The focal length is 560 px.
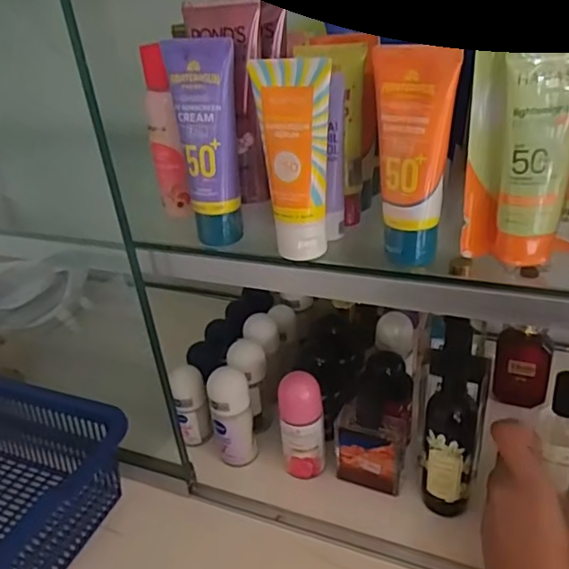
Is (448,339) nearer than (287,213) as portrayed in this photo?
No

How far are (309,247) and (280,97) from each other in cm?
9.6

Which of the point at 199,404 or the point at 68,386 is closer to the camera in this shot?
the point at 199,404

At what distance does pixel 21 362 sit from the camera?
2.500 feet

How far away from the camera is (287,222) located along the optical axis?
37.3cm

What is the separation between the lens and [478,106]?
1.002ft

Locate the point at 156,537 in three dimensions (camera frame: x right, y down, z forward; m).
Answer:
(-0.115, 0.226, 0.503)

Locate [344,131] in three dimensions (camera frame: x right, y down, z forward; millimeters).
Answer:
(41, -103, 381)

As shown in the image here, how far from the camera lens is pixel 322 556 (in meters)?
0.508

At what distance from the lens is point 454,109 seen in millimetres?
313

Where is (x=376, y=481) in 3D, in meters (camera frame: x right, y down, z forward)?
(0.082, 0.175, 0.502)

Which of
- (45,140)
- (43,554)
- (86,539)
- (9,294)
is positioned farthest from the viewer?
(45,140)

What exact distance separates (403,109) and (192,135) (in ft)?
0.467

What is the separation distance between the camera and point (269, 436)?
57.8 cm

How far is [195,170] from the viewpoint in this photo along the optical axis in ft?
1.264

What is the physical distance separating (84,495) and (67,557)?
57 mm

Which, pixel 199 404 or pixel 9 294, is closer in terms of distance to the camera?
pixel 199 404

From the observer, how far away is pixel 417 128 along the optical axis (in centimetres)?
32.2

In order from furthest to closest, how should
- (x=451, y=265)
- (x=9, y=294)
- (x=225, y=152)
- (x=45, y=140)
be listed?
(x=45, y=140) → (x=9, y=294) → (x=451, y=265) → (x=225, y=152)

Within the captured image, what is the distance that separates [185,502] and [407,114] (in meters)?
0.390

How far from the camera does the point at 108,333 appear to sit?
85.8 centimetres

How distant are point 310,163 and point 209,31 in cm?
12.5

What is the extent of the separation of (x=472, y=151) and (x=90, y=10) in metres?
0.936
